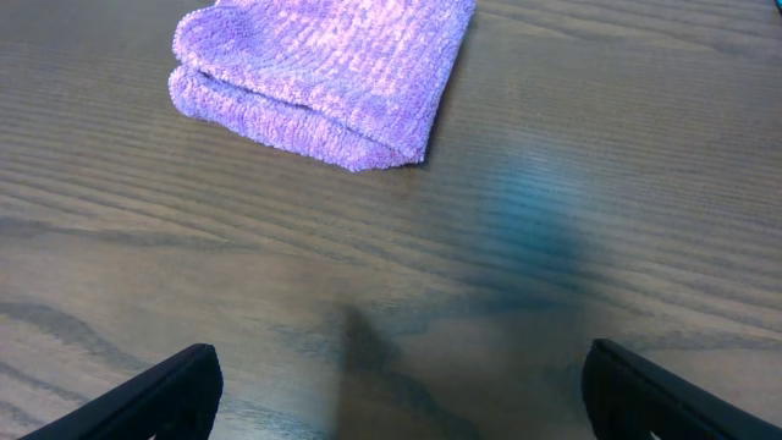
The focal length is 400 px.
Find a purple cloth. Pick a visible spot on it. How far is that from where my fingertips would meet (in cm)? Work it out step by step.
Where the fingertips would meet: pixel (390, 361), depth ~ 9.5 cm
Purple cloth: pixel (315, 73), depth ~ 21.4 cm
Ahead = object depth - fingertip depth = 21.4 - 9.5 = 11.9 cm
Right of the fingertips ~ -4.2 cm
Down from the fingertips ~ -11.3 cm
Total distance = sqrt(ahead**2 + right**2 + down**2) = sqrt(11.9**2 + (-4.2)**2 + (-11.3)**2) = 16.9 cm
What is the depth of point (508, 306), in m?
0.179
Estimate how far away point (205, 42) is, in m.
0.216
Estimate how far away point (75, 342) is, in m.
0.181
